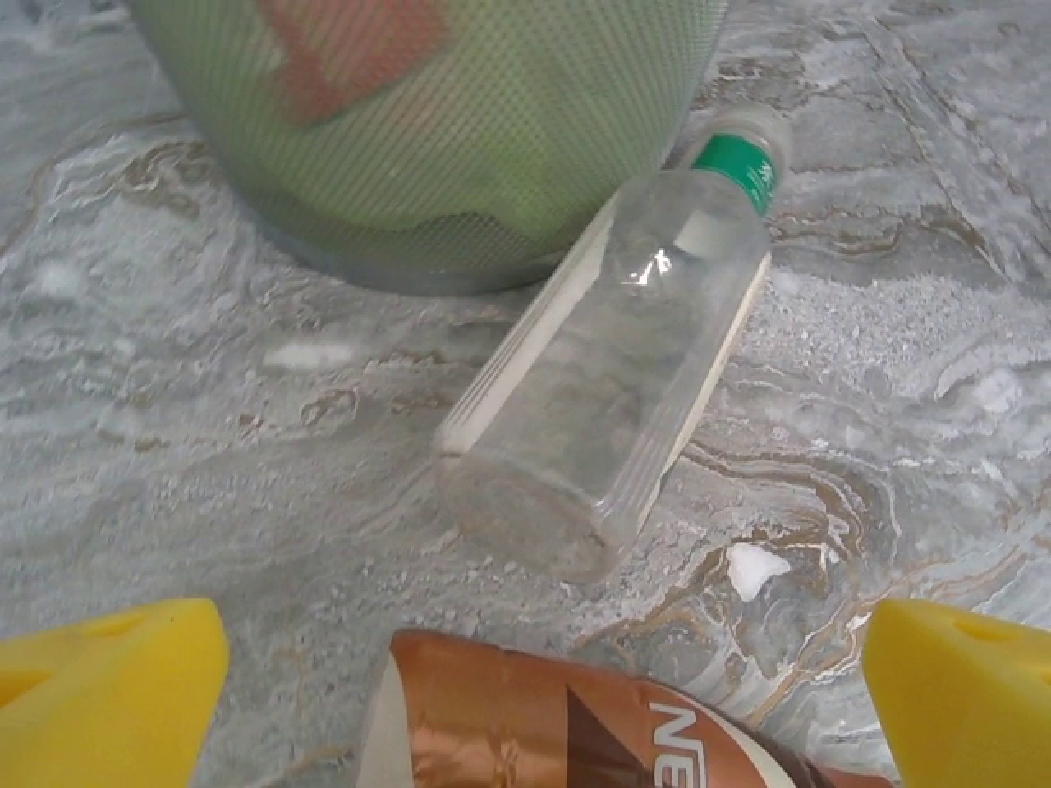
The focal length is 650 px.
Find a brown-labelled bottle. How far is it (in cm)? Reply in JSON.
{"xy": [542, 739], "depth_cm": 13.6}
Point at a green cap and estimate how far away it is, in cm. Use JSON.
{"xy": [738, 164], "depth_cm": 24.2}
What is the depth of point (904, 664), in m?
0.084
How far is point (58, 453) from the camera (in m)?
0.224
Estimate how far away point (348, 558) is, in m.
0.212
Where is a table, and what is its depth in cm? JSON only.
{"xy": [920, 411], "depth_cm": 25.0}
